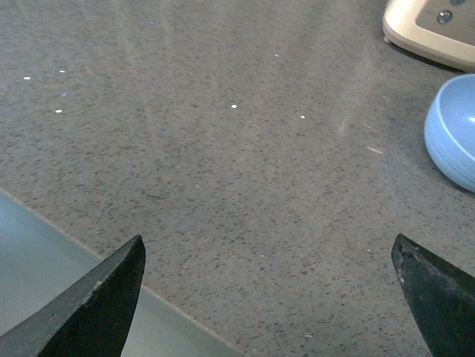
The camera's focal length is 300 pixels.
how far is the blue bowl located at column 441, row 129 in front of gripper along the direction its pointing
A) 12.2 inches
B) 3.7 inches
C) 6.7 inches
C
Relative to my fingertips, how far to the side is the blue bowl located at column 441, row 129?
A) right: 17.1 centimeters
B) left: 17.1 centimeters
A
